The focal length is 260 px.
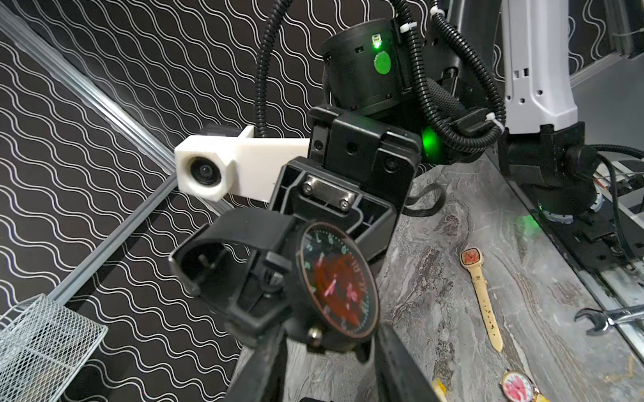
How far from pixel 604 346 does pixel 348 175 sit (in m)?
0.347

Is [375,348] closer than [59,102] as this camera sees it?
Yes

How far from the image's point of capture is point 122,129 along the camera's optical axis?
744mm

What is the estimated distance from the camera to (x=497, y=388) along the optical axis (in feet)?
0.997

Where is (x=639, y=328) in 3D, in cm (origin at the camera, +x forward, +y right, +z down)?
(25.7, 32.4, 12.1)

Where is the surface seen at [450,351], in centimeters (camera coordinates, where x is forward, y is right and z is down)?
(36.3, 17.9, 19.5)

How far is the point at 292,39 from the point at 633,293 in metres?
0.656

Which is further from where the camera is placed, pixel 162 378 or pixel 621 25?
pixel 162 378

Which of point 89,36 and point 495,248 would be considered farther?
point 89,36

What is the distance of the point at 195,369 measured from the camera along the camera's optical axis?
65.0cm

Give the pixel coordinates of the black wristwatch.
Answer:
(337, 291)

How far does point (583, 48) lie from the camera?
0.504 m

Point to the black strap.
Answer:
(227,230)

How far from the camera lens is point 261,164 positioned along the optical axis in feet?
0.538

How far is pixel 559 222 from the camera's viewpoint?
0.357 metres

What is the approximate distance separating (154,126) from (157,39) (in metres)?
0.231

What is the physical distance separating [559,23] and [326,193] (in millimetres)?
321

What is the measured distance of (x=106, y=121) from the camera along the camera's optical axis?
73.8cm

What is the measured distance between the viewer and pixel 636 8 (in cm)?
42.9
